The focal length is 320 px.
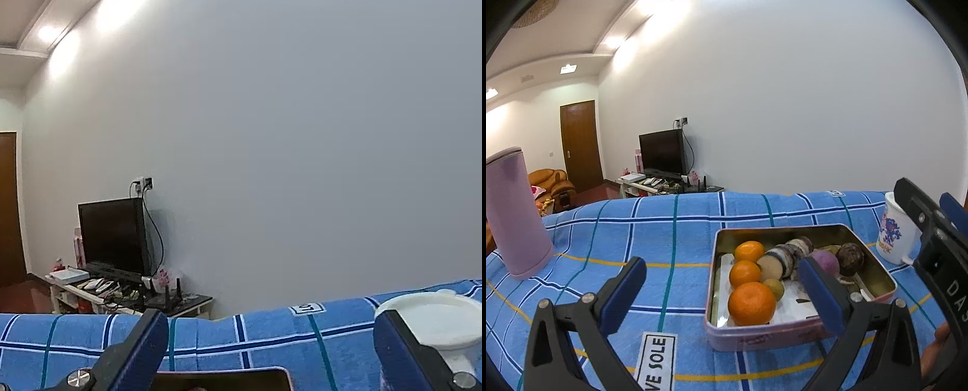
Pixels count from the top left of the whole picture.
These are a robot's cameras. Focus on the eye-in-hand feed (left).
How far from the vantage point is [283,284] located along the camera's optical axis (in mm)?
1357

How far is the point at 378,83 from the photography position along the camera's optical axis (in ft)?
3.529

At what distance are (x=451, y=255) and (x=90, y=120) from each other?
251.8 cm

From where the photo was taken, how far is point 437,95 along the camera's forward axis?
944 millimetres

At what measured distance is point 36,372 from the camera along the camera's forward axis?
0.282 meters

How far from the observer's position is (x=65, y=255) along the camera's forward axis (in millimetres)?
2736

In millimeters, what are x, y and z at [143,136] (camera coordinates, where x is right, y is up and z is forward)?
(-605, 372, 1894)

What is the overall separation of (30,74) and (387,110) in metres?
4.310

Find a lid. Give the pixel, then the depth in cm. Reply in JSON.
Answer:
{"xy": [437, 322], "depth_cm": 22.0}

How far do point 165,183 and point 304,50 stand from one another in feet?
3.353

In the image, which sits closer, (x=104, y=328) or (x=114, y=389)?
(x=114, y=389)

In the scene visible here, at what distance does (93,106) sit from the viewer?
2280mm

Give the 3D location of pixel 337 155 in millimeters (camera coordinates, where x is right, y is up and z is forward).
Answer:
(369, 160, 1195)

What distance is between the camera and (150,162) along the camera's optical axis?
6.087ft

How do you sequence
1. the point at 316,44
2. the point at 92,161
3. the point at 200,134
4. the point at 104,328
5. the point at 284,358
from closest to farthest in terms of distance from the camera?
the point at 284,358 < the point at 104,328 < the point at 316,44 < the point at 200,134 < the point at 92,161

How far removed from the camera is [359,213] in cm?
115.1

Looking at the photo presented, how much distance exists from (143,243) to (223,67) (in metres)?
1.033

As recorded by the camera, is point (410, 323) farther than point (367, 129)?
No
